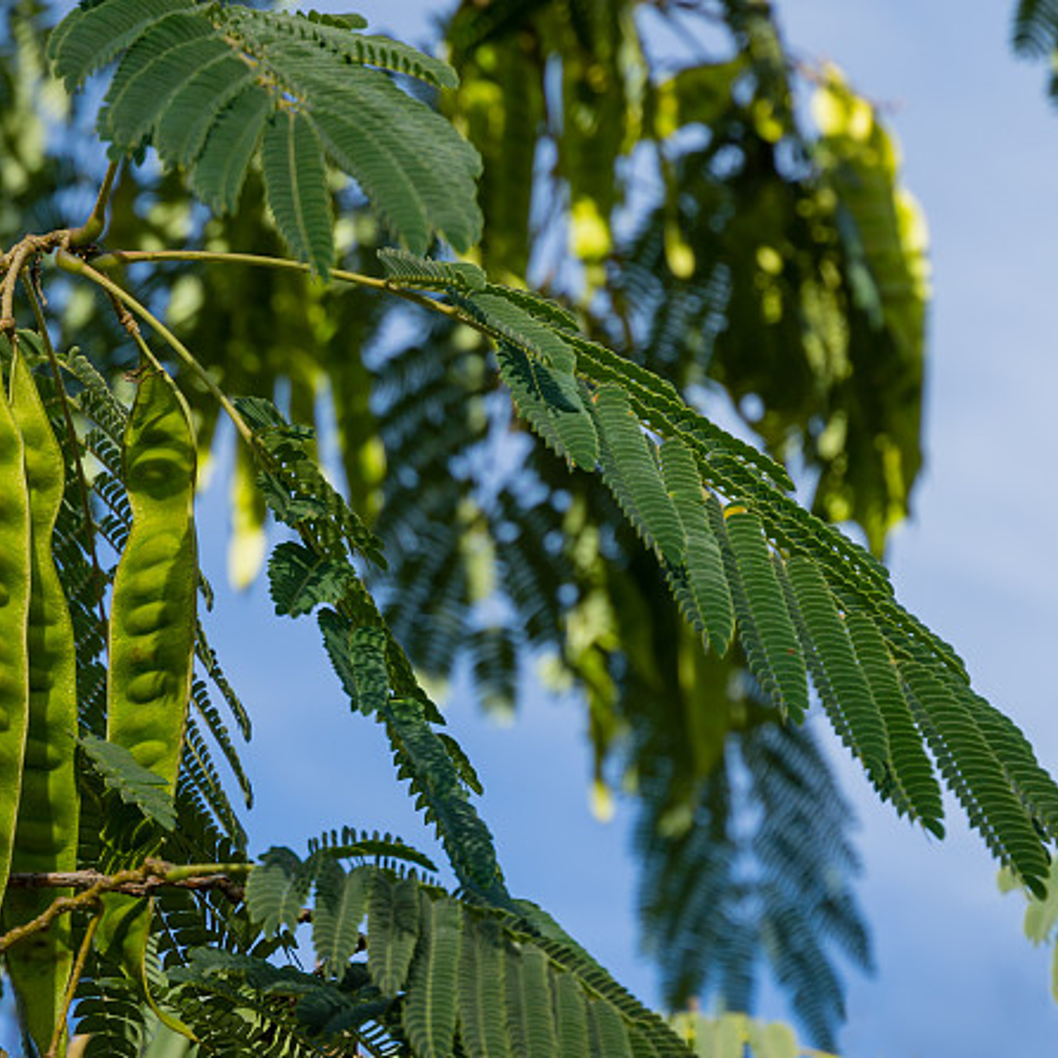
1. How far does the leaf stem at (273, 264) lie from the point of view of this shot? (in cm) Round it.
63
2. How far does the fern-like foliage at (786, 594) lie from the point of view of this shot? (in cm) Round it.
64
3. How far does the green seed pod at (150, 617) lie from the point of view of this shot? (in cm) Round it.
63
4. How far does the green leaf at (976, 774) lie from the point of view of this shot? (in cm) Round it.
61
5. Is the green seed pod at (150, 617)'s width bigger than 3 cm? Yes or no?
no
